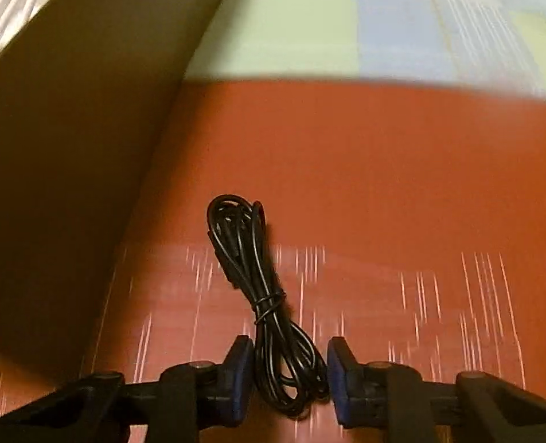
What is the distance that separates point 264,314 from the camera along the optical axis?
6.38 inches

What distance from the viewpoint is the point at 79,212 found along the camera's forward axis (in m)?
0.161

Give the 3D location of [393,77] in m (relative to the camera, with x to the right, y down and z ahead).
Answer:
(0.079, -0.097, 0.267)

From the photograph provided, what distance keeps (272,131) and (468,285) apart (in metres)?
0.136

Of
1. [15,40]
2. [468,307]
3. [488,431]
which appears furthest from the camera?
[468,307]

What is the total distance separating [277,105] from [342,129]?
4.4 cm

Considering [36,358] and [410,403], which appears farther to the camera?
[36,358]

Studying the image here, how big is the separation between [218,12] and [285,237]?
0.735ft

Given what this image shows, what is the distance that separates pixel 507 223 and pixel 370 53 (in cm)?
15.5

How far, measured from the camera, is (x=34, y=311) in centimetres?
13.2

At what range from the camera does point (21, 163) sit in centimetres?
12.0

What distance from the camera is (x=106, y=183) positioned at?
184 millimetres

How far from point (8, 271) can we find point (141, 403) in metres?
0.065

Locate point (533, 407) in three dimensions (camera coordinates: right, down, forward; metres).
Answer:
(0.054, 0.038, 0.071)

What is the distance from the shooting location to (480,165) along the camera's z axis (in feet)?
0.732

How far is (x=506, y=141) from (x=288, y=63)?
0.499ft

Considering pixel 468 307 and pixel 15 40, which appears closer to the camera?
pixel 15 40

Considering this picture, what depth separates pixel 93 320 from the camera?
0.179 m

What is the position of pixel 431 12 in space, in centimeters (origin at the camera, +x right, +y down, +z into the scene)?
(13.2, -18.0, 31.6)

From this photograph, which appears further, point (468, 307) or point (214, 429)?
point (468, 307)

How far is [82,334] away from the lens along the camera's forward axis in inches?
6.61

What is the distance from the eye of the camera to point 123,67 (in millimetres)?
183

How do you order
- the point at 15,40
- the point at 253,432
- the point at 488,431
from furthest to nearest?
the point at 253,432
the point at 15,40
the point at 488,431
